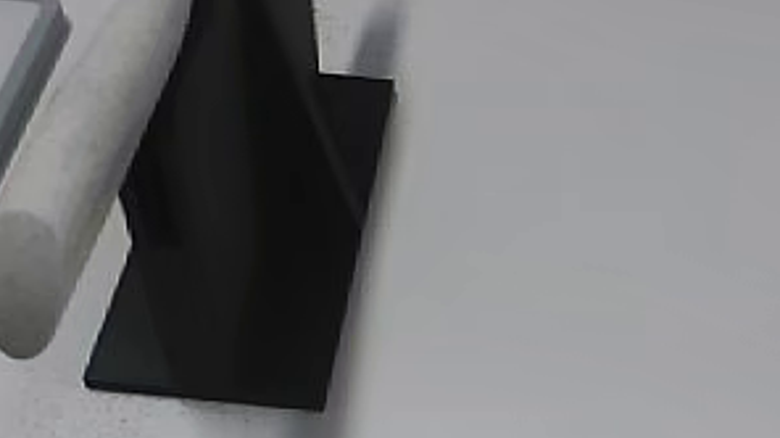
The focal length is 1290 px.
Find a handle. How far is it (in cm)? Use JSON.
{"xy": [96, 138], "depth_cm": 28.4}
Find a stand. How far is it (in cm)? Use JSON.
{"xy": [254, 191], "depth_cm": 40.9}
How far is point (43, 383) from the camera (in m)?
0.415
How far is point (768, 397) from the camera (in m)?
0.418
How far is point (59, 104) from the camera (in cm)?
28.8
